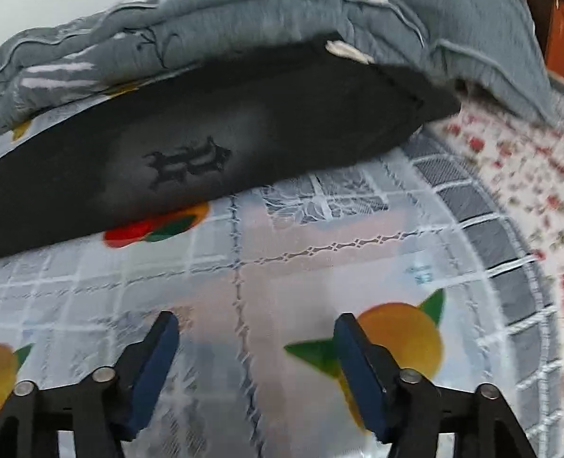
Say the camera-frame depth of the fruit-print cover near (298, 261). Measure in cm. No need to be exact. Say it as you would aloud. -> Sixteen centimetres
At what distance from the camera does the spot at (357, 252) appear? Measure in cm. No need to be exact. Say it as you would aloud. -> Sixteen centimetres
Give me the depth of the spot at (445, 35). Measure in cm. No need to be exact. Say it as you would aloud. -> Thirty-two centimetres
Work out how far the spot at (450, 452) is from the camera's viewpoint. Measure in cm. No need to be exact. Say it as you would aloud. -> Nine centimetres
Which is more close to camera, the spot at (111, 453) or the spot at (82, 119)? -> The spot at (111, 453)
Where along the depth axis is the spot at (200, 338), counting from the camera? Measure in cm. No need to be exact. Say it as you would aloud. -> Thirteen centimetres
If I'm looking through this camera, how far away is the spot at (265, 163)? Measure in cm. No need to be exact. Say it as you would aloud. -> Twenty centimetres
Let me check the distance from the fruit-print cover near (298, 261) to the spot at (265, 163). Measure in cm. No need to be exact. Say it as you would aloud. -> Eight centimetres
